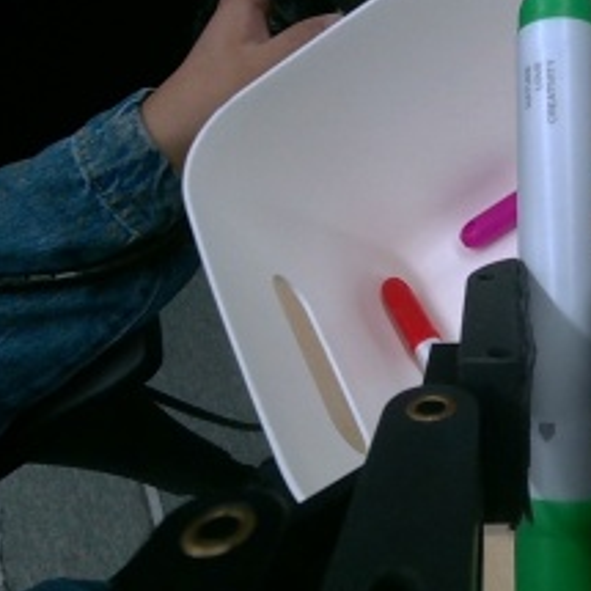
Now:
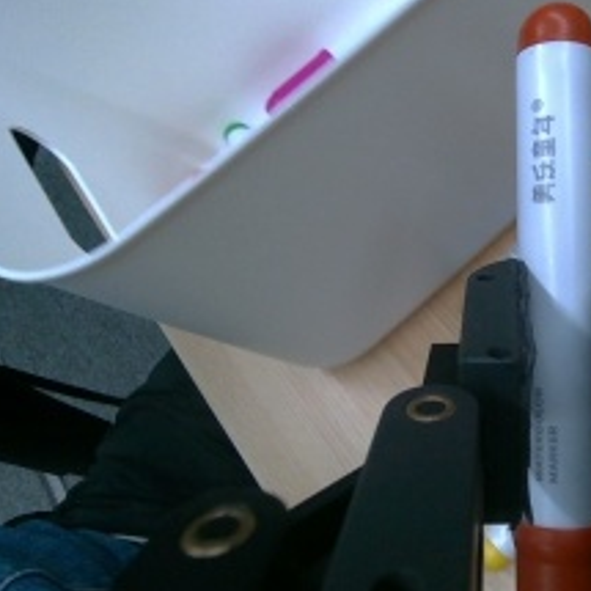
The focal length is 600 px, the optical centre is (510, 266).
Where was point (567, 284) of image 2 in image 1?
moved
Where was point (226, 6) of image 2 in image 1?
[452, 144]
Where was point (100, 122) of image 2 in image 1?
[324, 248]
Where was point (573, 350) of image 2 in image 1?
moved
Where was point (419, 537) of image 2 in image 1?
on the gripper
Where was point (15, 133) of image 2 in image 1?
[272, 281]
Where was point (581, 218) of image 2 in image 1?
moved
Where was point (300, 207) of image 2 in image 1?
hidden
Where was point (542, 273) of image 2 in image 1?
moved
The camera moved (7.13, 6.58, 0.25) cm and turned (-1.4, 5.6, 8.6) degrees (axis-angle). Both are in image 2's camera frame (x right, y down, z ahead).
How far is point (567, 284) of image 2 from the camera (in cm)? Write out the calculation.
Same point in image 1: it moved, so can't triangulate
Depth ≈ 9.5 cm
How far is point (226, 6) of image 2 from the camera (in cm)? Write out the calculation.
Same point in image 1: (452, 144)
Lens distortion: small
Without the rotation = (452, 144) rotated by (1.4, -5.6, -8.6) degrees = (373, 141)
Parallax in x = 373 - 226 = 147 px
Pixels from centre = 373 - 510 = -137 px
Depth = (focal length × move right - pixels from centre × move ahead) / parallax = (600 × 7.13 - (-137) × 0.25) / 147 = (4278 - (-34.25)) / 147 = 4312.25 / 147 = 29.3 cm
